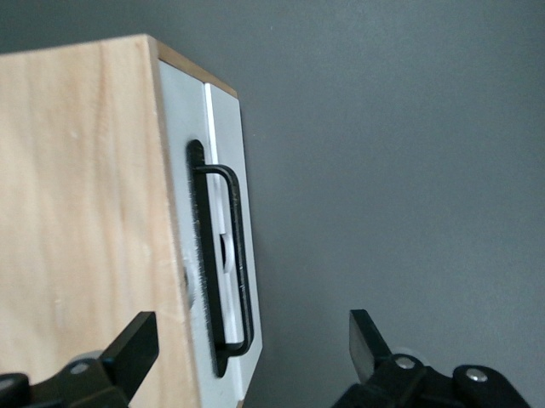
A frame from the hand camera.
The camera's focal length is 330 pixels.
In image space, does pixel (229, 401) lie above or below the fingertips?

below

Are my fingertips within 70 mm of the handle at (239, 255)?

no

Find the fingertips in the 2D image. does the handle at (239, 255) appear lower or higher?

higher

